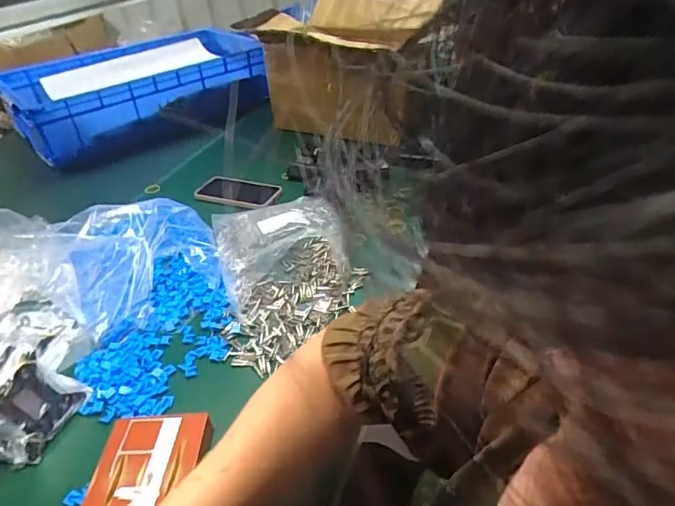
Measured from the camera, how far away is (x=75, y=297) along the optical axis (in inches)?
28.44

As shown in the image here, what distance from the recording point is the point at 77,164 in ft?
3.97

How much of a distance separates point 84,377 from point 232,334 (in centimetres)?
18.6

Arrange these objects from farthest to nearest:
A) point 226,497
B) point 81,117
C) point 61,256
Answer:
point 81,117
point 61,256
point 226,497

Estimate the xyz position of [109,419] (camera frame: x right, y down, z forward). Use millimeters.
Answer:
(-263, 192, 567)

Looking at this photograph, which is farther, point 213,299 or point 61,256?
point 61,256

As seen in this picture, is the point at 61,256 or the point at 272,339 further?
the point at 61,256

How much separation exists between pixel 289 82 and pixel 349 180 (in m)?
0.38

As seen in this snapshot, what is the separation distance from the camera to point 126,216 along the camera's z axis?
0.85 meters

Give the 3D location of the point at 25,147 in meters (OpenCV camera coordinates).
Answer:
(-0.798, -0.271, 1.261)

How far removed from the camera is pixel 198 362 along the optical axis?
62.8cm

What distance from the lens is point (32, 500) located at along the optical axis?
52.8 cm

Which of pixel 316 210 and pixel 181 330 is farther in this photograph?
pixel 316 210

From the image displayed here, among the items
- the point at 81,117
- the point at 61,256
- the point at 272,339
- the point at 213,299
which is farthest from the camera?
the point at 81,117

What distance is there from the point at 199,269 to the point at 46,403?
279mm

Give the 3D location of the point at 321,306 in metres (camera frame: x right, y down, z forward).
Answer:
(-0.023, 0.075, 0.685)

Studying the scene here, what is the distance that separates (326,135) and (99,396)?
2.778ft

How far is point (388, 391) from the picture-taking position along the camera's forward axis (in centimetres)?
37.8

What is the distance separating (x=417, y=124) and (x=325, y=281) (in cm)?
47.6

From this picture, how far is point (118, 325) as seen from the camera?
0.68m

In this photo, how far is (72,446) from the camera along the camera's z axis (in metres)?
0.56

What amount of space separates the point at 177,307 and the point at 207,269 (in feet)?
0.28

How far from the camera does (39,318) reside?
70.2 cm
